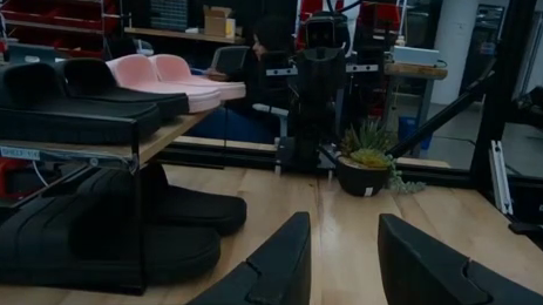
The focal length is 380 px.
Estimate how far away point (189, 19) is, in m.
4.289
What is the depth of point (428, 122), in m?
0.771
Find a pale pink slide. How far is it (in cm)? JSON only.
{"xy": [134, 70], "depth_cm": 55.5}
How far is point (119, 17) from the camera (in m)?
3.816
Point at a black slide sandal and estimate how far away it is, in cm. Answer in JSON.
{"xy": [55, 242], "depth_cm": 36.8}
